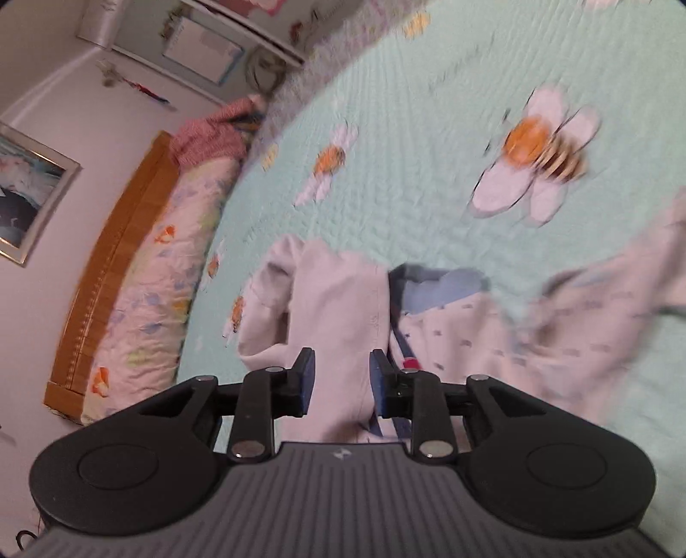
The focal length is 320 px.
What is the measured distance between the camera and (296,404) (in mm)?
90

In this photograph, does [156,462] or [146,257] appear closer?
[156,462]

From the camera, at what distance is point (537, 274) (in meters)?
0.185

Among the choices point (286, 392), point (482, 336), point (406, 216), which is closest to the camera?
point (286, 392)

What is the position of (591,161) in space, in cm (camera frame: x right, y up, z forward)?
(18.0, 8.7, 17.0)

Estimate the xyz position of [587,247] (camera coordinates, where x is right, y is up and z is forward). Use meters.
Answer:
(0.154, 0.021, 0.160)

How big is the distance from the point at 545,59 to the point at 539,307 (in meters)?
0.269

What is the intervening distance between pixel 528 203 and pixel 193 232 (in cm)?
111.1

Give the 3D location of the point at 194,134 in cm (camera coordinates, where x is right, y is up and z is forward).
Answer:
(-71.1, 69.6, 129.6)

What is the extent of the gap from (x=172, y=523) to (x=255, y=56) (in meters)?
2.675

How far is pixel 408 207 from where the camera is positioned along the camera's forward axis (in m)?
0.318

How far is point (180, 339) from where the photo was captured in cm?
92.5

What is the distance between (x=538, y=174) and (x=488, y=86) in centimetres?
15.6

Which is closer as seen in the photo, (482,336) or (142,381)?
(482,336)

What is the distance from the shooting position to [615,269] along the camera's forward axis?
5.52 inches

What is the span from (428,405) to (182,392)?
67mm

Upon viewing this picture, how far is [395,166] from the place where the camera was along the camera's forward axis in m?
0.367

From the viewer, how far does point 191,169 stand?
129.2cm

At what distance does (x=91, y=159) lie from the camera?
1.446 meters

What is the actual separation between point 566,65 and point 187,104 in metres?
2.683

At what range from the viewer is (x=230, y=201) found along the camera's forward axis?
1.159 m

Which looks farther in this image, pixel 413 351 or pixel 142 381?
pixel 142 381

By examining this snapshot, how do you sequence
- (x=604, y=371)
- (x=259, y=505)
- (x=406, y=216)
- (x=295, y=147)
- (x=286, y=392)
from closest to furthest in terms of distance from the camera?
1. (x=259, y=505)
2. (x=286, y=392)
3. (x=604, y=371)
4. (x=406, y=216)
5. (x=295, y=147)
